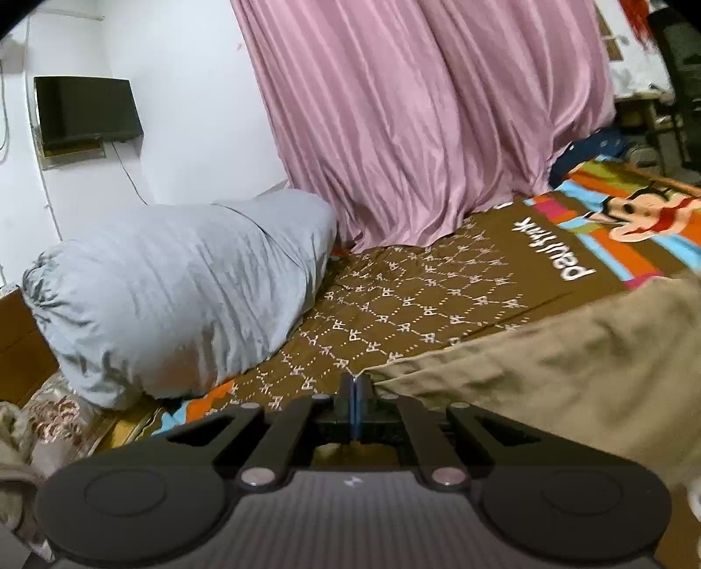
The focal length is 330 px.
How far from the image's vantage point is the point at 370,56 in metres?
0.97

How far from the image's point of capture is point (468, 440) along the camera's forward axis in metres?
0.08

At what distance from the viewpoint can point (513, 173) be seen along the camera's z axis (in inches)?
47.53

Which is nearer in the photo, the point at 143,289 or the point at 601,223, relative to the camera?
the point at 143,289

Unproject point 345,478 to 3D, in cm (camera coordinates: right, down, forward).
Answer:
(-0.2, 3.6, 6.0)

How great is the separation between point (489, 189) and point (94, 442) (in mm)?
1548

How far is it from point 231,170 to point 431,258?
3.659 ft

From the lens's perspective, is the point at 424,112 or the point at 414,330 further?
the point at 424,112

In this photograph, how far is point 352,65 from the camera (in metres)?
1.03

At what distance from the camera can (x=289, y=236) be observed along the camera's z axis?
2.999ft

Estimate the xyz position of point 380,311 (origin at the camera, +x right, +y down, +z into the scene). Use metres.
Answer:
(0.060, 0.017, 0.731)

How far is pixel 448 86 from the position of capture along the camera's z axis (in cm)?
101.8

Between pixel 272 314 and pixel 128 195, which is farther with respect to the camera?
pixel 128 195

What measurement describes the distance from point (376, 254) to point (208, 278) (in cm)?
58.3

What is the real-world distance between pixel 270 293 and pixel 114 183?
4.172 feet

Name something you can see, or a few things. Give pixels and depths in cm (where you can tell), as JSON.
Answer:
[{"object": "pink curtain", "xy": [416, 110], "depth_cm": 102.0}, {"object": "grey bundled duvet", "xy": [175, 293], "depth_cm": 61.6}, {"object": "large khaki garment", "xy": [548, 372]}]

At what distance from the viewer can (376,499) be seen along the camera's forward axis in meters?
0.05

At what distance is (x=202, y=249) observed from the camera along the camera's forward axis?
71.2cm
